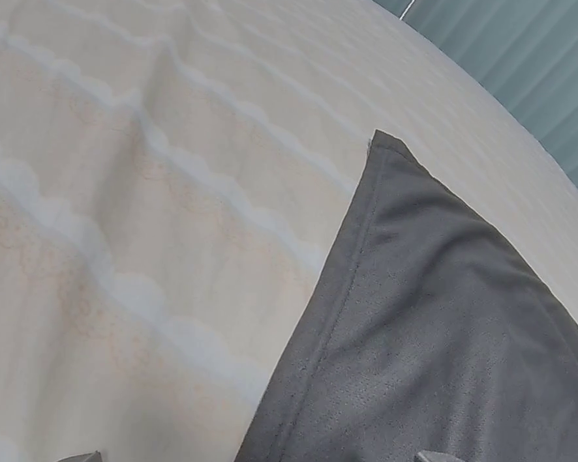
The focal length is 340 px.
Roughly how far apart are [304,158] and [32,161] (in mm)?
161

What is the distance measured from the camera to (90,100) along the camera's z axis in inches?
6.73

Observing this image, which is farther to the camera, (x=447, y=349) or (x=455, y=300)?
(x=455, y=300)

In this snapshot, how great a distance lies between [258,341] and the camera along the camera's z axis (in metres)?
0.134

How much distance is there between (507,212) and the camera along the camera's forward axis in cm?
39.3

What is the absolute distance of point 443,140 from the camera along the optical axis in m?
0.413

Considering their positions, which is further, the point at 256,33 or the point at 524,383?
the point at 256,33

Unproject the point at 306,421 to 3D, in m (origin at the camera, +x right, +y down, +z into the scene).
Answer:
(0.008, 0.073, 0.118)

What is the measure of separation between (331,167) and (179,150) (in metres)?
0.106

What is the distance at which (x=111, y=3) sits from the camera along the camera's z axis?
0.262 meters

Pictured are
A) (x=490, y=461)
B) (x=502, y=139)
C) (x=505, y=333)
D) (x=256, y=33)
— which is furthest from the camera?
(x=502, y=139)

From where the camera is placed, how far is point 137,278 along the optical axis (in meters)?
0.125

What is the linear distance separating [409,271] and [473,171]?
10.93 inches

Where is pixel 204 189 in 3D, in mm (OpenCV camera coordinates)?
(-42, -22, 170)

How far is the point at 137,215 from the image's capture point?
14.2 cm

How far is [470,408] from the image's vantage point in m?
0.162

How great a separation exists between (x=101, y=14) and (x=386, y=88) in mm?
326

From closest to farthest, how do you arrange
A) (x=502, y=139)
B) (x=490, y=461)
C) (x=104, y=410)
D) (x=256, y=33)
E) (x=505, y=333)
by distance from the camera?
(x=104, y=410) < (x=490, y=461) < (x=505, y=333) < (x=256, y=33) < (x=502, y=139)

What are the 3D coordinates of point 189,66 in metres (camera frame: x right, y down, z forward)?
(-0.071, -0.124, 0.239)

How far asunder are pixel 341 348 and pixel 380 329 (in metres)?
0.028

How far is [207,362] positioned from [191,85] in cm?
18.8

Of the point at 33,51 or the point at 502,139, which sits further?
the point at 502,139

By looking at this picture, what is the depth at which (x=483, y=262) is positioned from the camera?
0.251m
